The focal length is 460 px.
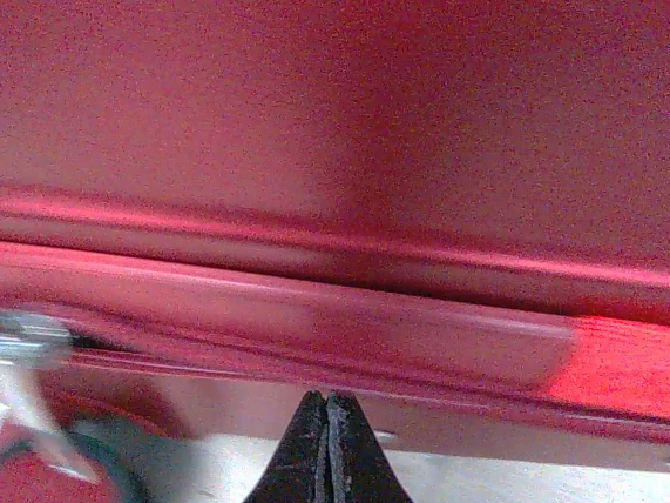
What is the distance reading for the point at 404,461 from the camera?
18.5 cm

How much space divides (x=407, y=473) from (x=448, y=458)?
18 millimetres

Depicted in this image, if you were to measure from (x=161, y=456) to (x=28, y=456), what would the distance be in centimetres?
4.8

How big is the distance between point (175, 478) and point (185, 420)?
0.03 m

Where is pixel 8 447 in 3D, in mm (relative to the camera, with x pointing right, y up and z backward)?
(-113, -68, -154)

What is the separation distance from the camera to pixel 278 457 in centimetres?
6.6

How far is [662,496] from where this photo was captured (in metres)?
0.18

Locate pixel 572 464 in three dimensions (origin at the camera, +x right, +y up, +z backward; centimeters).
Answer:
(9.5, -8.6, -18.5)

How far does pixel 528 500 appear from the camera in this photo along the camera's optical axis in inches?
7.05

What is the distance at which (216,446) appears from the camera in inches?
7.35

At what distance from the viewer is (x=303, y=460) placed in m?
0.06

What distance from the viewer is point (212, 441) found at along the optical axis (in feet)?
0.61

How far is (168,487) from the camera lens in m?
0.18

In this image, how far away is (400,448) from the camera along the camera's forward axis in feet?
0.60

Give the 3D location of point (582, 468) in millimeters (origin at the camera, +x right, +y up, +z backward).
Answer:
(100, -88, -186)

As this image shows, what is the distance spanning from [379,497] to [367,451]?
0.01m
